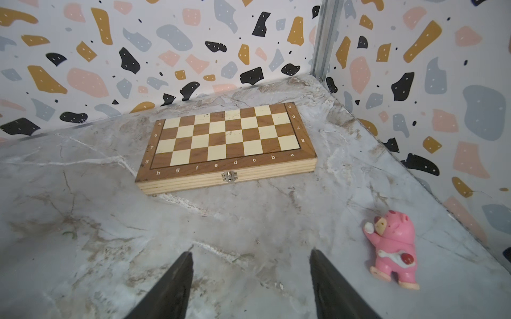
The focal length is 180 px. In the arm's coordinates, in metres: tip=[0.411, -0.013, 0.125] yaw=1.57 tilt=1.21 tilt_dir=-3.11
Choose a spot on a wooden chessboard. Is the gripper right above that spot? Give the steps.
Wooden chessboard: at (254, 142)
Going straight down, the gripper lands at: (260, 294)
Gap right in the image ~ -0.003 m
Gap up in the image ~ 0.164 m
Image right, in the arm's axes = (cos(yaw), sin(yaw)) = (cos(1.57), sin(1.57)) = (0.001, 1.000)
Image up, in the arm's axes = (-sin(yaw), cos(yaw)) = (-1.000, 0.001)
Move = gap right * image right + gap up * image up = -0.003 * (0.001, 1.000) + 0.164 * (-1.000, 0.001) = (-0.164, -0.003) m
New position = tip + move = (0.411, -0.013) + (-0.164, -0.003) = (0.247, -0.016) m
Length of the move = sqrt((-0.164)**2 + (-0.003)**2) = 0.164 m
Lined up (within 0.02 m)? 0.164 >= 0.02, so no
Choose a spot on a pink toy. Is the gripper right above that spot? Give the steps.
Pink toy: at (392, 238)
Going straight down, the gripper lands at: (260, 294)
Gap right in the image ~ 0.130 m
Gap up in the image ~ 0.038 m
Image right, in the arm's axes = (cos(yaw), sin(yaw)) = (cos(1.57), sin(1.57)) = (0.001, 1.000)
Image up, in the arm's axes = (-sin(yaw), cos(yaw)) = (-1.000, 0.001)
Move = gap right * image right + gap up * image up = 0.130 * (0.001, 1.000) + 0.038 * (-1.000, 0.001) = (-0.038, 0.130) m
New position = tip + move = (0.411, -0.013) + (-0.038, 0.130) = (0.373, 0.117) m
Length of the move = sqrt((-0.038)**2 + 0.130**2) = 0.135 m
Lined up (within 0.02 m)? 0.135 >= 0.02, so no
